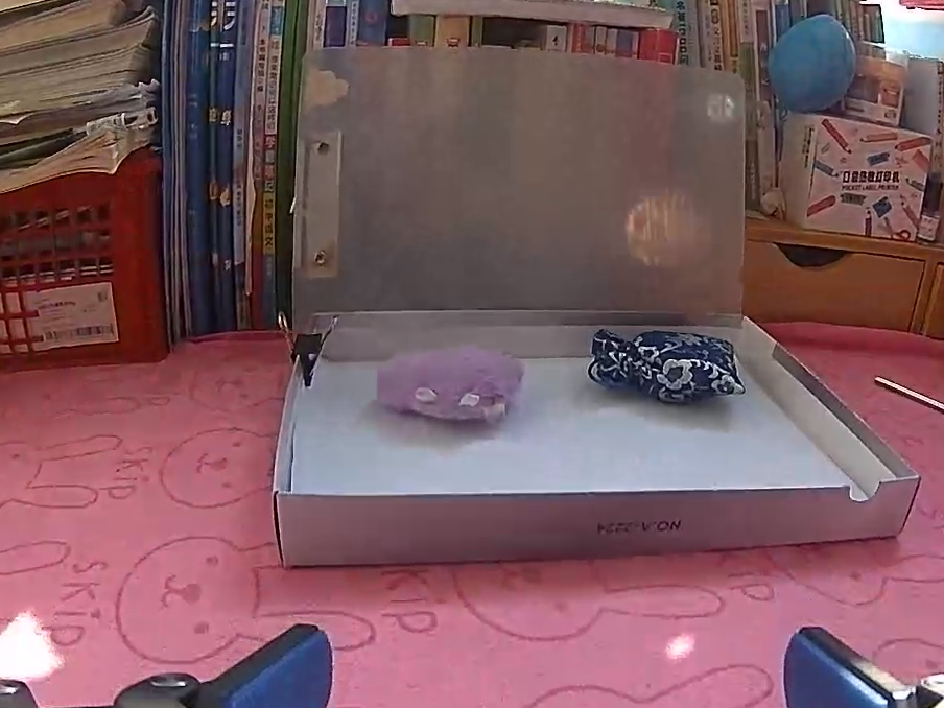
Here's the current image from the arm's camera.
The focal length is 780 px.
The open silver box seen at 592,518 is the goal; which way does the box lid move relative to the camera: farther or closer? Closer.
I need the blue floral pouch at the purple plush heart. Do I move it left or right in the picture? Left.
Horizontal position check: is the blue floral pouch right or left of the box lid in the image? Right.
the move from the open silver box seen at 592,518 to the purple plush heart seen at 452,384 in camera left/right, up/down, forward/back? 7.1 centimeters to the left, 6.4 centimeters up and 9.4 centimeters forward.
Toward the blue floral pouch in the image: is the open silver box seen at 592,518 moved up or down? Up.
